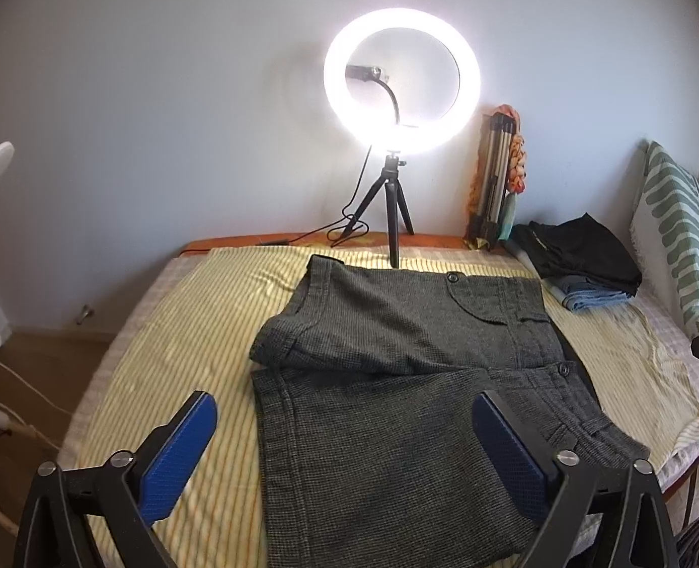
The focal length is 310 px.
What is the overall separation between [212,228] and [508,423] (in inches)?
27.12

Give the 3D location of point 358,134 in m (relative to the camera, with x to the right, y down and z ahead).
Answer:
(0.015, -0.254, 0.483)

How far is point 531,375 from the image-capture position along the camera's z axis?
0.301m

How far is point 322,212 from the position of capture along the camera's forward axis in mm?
642

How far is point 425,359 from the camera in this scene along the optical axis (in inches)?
12.52

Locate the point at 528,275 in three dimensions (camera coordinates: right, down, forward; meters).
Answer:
(0.348, -0.021, 0.530)

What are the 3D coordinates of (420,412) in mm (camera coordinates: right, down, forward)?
(68, 121, 269)

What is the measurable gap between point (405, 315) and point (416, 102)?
416 mm

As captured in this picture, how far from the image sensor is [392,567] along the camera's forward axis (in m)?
0.155

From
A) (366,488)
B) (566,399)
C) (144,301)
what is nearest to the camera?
(366,488)

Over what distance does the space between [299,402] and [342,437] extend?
0.056 metres

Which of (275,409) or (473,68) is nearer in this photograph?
(275,409)

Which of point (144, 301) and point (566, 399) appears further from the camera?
point (144, 301)

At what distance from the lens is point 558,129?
531mm

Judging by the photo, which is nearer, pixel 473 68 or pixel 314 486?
pixel 314 486

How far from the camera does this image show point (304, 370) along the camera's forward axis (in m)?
0.318

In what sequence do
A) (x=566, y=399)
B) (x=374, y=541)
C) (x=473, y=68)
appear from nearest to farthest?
(x=374, y=541), (x=566, y=399), (x=473, y=68)

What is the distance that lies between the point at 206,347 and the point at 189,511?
0.214 m

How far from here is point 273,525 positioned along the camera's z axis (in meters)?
0.181

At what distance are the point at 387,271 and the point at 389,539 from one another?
367 millimetres

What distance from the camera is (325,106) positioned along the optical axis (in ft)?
1.699

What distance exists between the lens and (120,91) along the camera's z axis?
43.3cm

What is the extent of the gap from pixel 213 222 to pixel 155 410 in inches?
18.28
